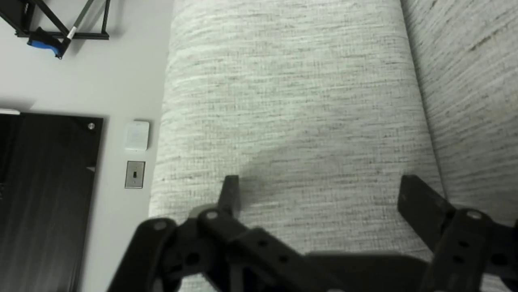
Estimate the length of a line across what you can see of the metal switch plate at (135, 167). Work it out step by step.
True size ≈ 11.2 cm
Opposite edges: (133, 188), (136, 161)
Apparent size = √((136 - 133)² + (188 - 161)²) = 27 px
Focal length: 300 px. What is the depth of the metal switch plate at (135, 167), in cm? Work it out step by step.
Depth = focal length × true size / apparent size = 300 × 11.2 / 27 = 124.4 cm
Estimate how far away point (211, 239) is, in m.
0.11
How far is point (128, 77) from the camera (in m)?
1.35
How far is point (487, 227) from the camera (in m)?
0.11
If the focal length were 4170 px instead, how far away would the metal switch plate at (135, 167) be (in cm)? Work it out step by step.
Depth = focal length × true size / apparent size = 4170 × 11.2 / 27 = 1729.8 cm
